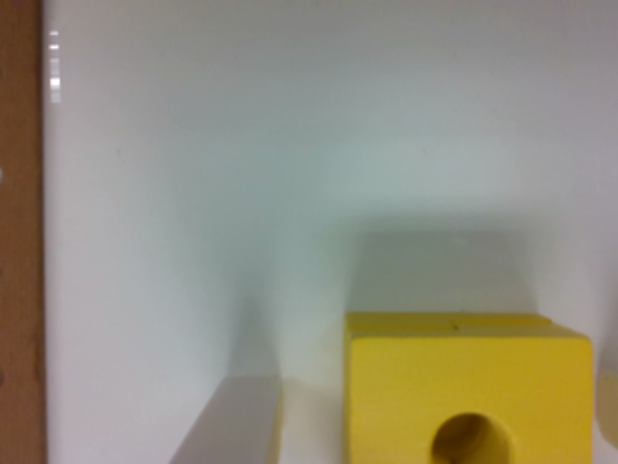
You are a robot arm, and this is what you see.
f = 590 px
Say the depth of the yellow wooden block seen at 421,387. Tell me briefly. About 12.3 centimeters.
